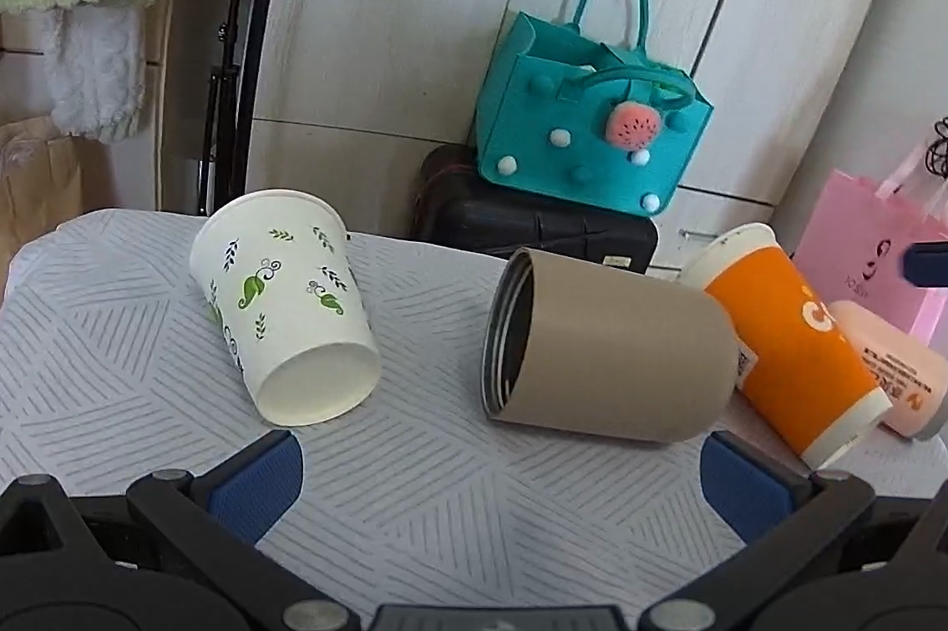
**Does the orange cup located at [800, 372] or the white patterned cup located at [271, 270] sit farther from the camera?**
The orange cup.

**which one is more distant the teal bag located at [577, 120] or the pink bag located at [860, 229]**
The pink bag.

**Looking at this picture, how long is the white patterned cup located at [271, 270]?**
3.9 in.

